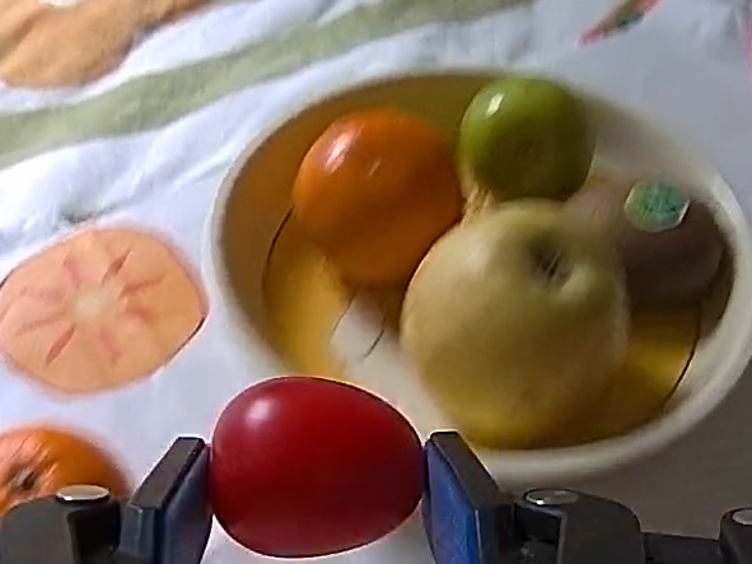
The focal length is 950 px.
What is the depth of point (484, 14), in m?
0.813
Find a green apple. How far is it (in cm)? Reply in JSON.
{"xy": [515, 307], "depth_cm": 26.8}
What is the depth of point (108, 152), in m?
0.706
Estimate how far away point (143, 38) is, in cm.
81.6
